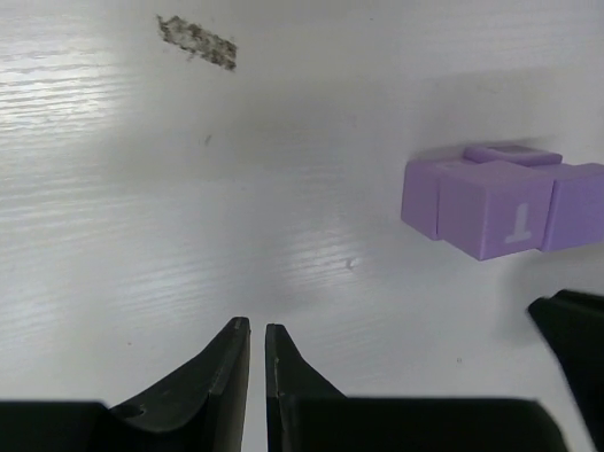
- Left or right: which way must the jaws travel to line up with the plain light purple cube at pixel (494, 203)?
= right
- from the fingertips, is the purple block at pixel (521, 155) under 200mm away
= Yes.
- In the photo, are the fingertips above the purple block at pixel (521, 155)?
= No.
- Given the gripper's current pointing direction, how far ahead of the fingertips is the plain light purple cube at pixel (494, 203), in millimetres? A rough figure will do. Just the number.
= 44
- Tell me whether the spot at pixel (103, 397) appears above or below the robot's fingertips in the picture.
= Below.
